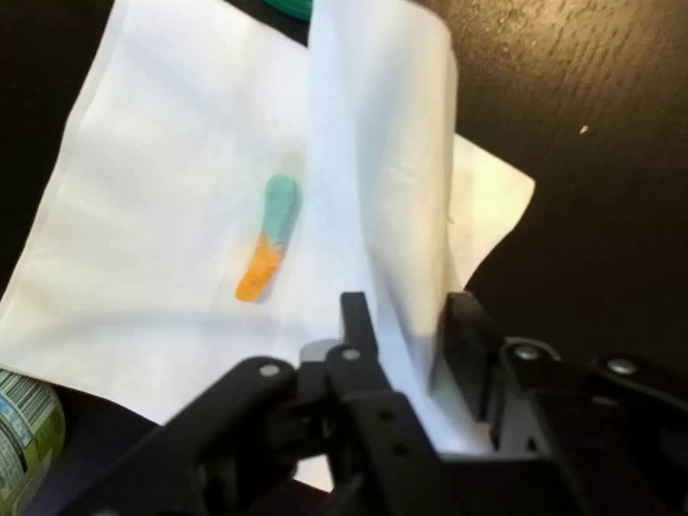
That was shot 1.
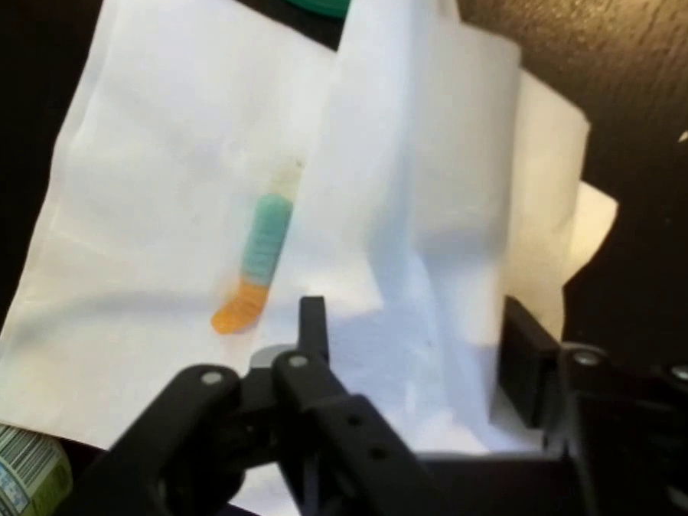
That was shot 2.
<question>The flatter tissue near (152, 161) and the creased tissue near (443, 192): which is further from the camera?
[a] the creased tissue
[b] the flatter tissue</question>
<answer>[b]</answer>
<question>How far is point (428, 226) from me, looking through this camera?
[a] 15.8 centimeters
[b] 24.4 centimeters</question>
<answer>[a]</answer>
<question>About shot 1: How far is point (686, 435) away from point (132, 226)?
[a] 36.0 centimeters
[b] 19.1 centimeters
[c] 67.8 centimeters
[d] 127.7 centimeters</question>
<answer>[b]</answer>
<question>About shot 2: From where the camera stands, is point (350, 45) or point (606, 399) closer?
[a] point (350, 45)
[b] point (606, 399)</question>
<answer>[b]</answer>
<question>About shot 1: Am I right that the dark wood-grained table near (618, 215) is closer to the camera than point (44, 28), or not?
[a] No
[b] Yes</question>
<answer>[a]</answer>
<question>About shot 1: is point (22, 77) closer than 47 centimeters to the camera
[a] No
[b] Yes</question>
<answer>[b]</answer>
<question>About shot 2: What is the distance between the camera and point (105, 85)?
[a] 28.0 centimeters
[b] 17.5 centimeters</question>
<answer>[b]</answer>
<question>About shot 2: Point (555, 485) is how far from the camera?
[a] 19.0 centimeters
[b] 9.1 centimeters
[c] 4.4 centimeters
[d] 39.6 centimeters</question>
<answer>[b]</answer>
